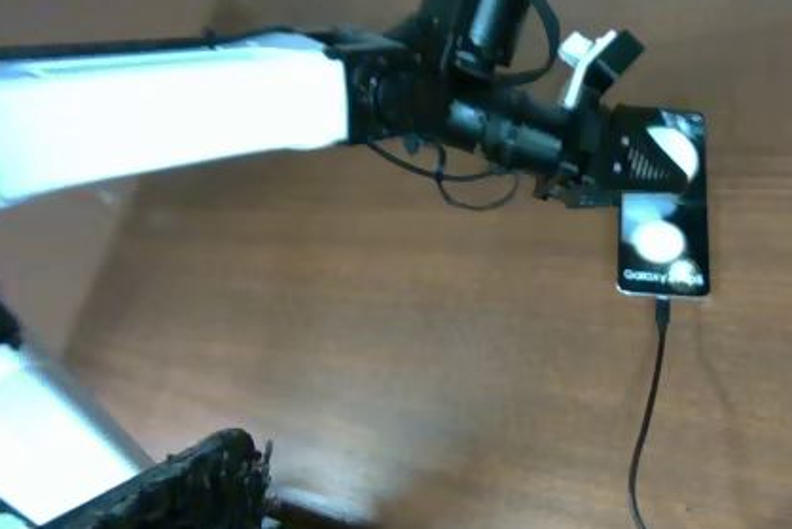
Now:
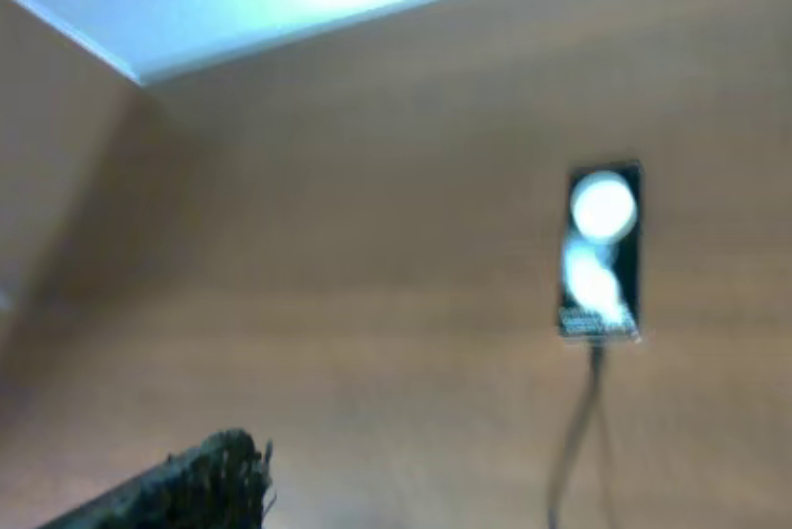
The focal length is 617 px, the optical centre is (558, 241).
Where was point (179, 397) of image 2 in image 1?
[268, 302]
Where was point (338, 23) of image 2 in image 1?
out of view
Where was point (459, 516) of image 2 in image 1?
[532, 437]
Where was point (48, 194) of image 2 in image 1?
hidden
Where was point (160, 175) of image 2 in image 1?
hidden
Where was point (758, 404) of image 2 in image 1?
out of view
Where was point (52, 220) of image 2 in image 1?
hidden
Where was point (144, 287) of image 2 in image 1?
[235, 195]
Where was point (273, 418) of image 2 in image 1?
[355, 328]
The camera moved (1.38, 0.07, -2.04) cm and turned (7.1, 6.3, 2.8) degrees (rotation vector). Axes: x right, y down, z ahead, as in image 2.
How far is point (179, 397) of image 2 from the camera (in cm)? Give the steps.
Match in image 1: (268, 302)
Lens distortion: small
With the camera's turn undone = (268, 302) rotated by (-7.1, -6.3, -2.8) degrees = (178, 404)
Disparity in y = 404 - 397 = 7 px, too small to triangulate
Estimated depth ~ 65.5 cm
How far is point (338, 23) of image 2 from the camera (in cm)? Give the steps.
Match in image 1: out of view, so can't triangulate
Estimated depth ~ 86.9 cm
